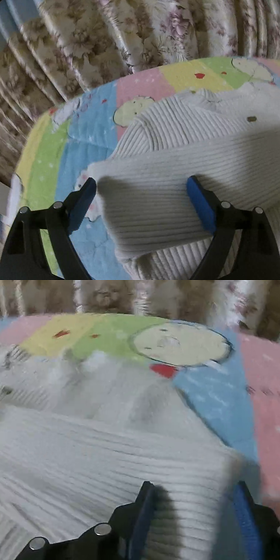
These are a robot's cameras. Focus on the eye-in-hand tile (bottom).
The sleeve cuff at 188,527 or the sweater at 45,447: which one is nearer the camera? the sleeve cuff
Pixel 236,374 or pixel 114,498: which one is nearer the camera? pixel 114,498
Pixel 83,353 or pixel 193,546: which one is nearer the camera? pixel 193,546
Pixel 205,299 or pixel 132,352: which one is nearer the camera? pixel 132,352
